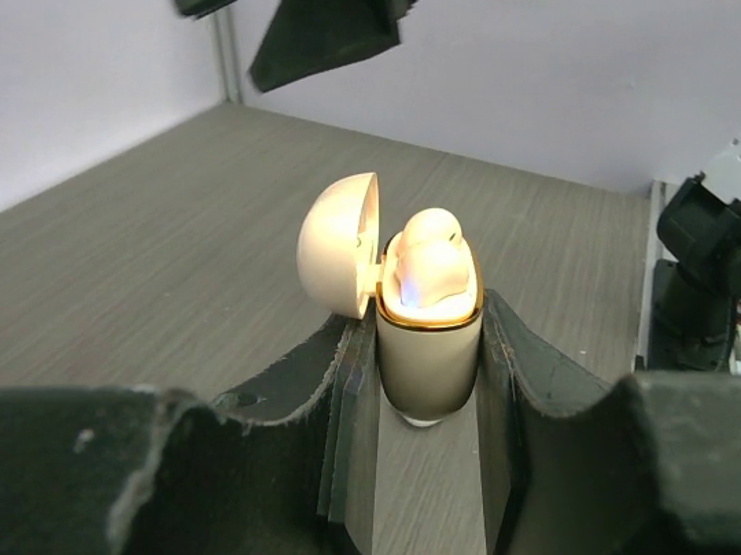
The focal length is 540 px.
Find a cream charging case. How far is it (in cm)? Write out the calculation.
Position in the image: (428, 346)
Edge pixels: (327, 190), (474, 381)
Apparent span = sqrt((474 - 327)**2 + (381 - 190)**2) = 241 px
Actual span ~ 5.0 cm
Distance from the camera = focal length * actual span / apparent span = 540 * 5.0 / 241 = 11.2 cm
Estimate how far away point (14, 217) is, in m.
0.599
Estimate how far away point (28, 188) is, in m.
0.653
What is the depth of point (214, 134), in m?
0.806
